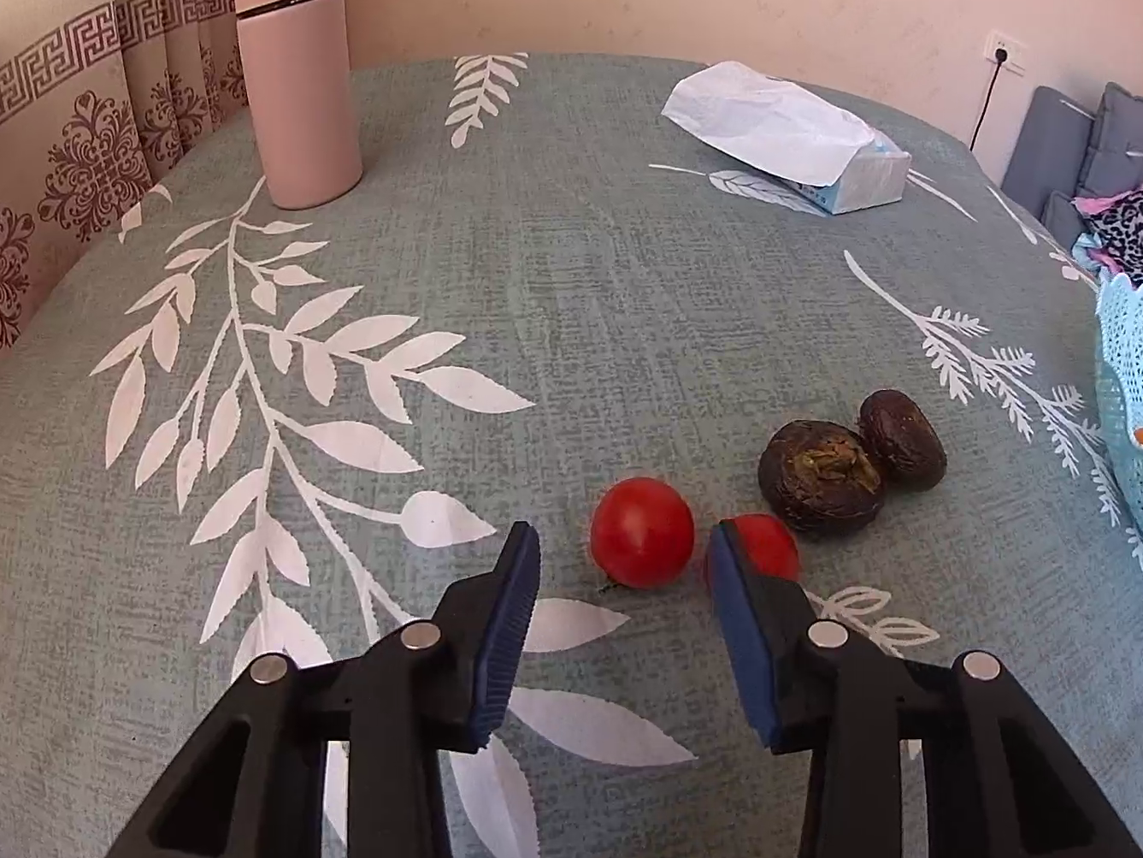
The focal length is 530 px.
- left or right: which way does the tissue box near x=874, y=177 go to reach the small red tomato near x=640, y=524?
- Left.
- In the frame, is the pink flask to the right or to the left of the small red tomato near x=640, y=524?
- Left.
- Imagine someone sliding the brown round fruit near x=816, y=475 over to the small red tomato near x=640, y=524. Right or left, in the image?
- Left.
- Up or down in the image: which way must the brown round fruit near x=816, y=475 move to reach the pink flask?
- Up.
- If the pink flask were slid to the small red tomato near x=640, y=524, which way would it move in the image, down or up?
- Down.
